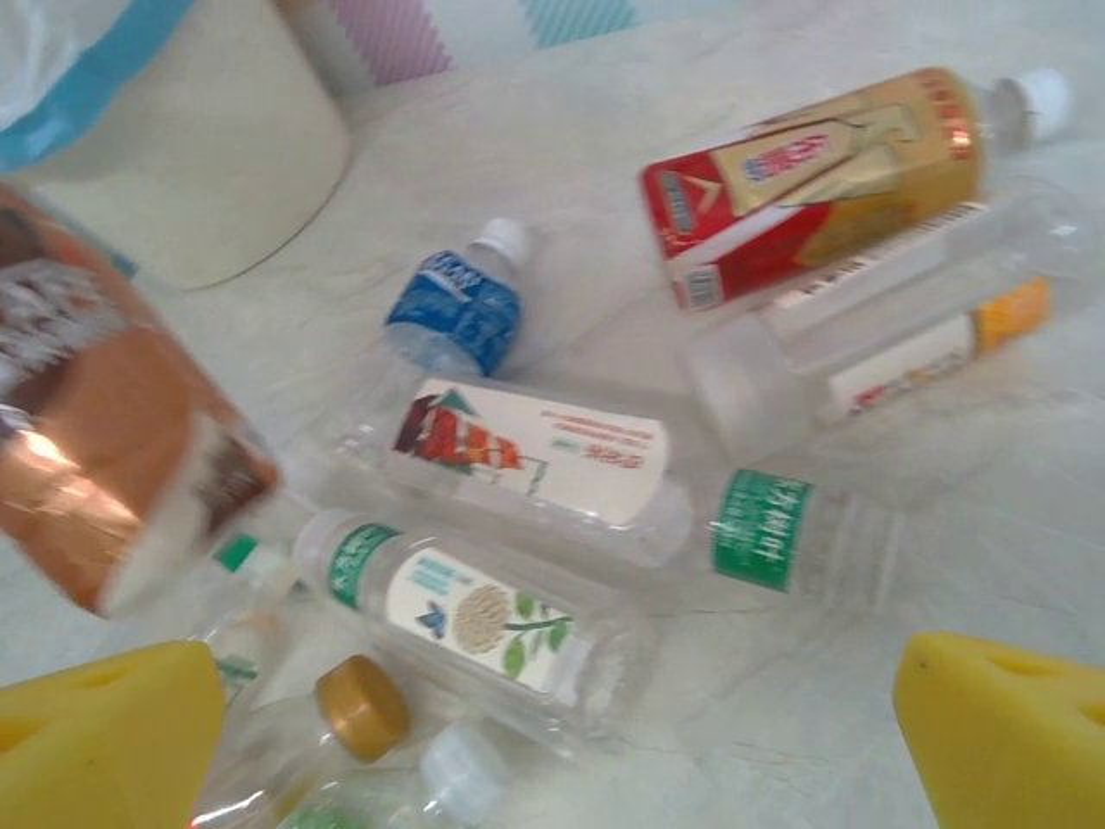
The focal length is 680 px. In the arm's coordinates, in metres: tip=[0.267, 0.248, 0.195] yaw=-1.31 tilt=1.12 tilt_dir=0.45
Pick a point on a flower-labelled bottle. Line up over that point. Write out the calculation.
Flower-labelled bottle: pixel (475, 622)
Going straight down, the gripper lands at: (747, 808)
Error right in the image ≈ -0.077 m
Error up in the image ≈ 0.056 m
Image right, in the arm's axes = (cos(yaw), sin(yaw)) = (cos(-1.31), sin(-1.31)) = (0.258, -0.966)
Image up, in the arm's axes = (-sin(yaw), cos(yaw)) = (0.966, 0.258)
Move = error right × image right + error up × image up = -0.077 × (0.258, -0.966) + 0.056 × (0.966, 0.258) = (0.034, 0.089) m
Target = tip + move = (0.267, 0.248) + (0.034, 0.089) = (0.301, 0.337) m
Distance to move = √(0.034² + 0.089²) = 0.095 m
Already lined up (within 0.02 m)? 0.095 ≥ 0.02, so no
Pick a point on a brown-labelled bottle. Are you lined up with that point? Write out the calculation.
Brown-labelled bottle: pixel (104, 451)
Going straight down, the gripper lands at: (747, 808)
Error right in the image ≈ -0.101 m
Error up in the image ≈ 0.055 m
Image right, in the arm's axes = (cos(yaw), sin(yaw)) = (cos(-1.31), sin(-1.31)) = (0.258, -0.966)
Image up, in the arm's axes = (-sin(yaw), cos(yaw)) = (0.966, 0.258)
Move = error right × image right + error up × image up = -0.101 × (0.258, -0.966) + 0.055 × (0.966, 0.258) = (0.027, 0.112) m
Target = tip + move = (0.267, 0.248) + (0.027, 0.112) = (0.294, 0.360) m
Distance to move = √(0.027² + 0.112²) = 0.115 m
Lined up (within 0.02 m)? 0.115 ≥ 0.02, so no
